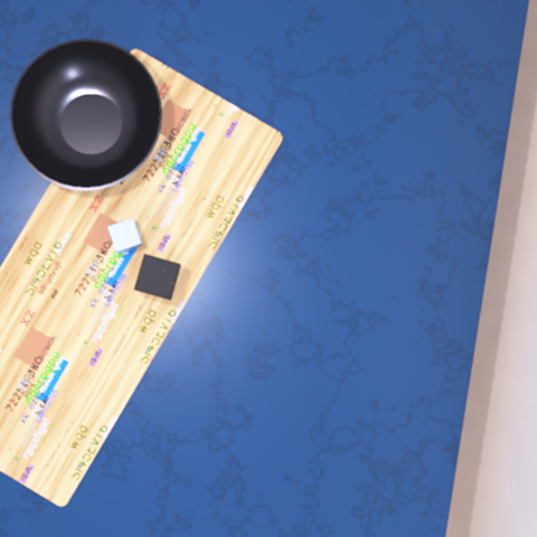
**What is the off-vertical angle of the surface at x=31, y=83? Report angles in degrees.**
30

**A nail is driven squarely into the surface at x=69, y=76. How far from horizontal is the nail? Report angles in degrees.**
49

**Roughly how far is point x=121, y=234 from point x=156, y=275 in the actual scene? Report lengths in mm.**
68

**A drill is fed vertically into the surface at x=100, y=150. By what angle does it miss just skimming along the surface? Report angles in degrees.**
87

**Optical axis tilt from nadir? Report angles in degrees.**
6

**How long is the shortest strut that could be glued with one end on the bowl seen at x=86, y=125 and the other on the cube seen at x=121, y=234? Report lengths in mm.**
48

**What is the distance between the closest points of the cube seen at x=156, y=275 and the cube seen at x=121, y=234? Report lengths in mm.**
14

